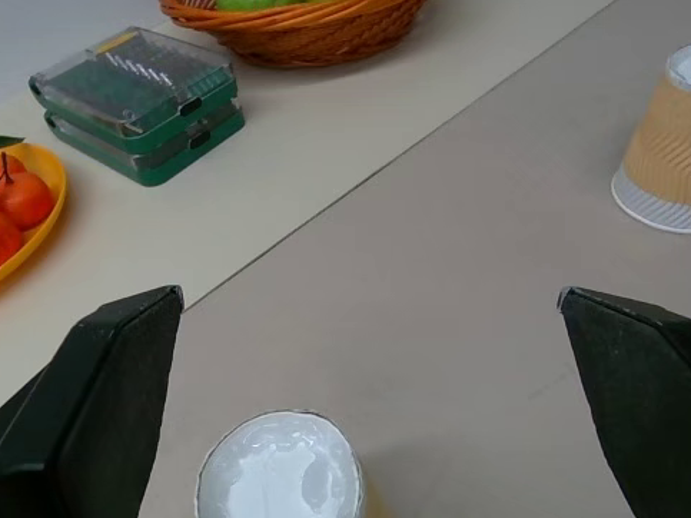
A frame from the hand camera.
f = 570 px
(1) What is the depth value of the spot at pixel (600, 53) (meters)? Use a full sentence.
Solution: The estimated depth of the spot at pixel (600, 53) from the camera is 0.459 m.
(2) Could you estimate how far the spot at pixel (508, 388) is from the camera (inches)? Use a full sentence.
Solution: From the lens, the spot at pixel (508, 388) is about 10.2 in away.
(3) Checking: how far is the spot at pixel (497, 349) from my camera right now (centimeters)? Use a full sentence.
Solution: The spot at pixel (497, 349) appears at a camera distance of 27.4 cm.
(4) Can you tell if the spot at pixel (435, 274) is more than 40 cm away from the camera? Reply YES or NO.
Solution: NO
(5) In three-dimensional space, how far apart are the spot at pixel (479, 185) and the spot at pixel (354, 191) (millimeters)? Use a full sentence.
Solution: Taking depth into account, the spot at pixel (479, 185) and the spot at pixel (354, 191) are 81 mm apart.
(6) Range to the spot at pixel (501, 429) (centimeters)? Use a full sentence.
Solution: The distance between the lens and the spot at pixel (501, 429) is 24.5 cm.
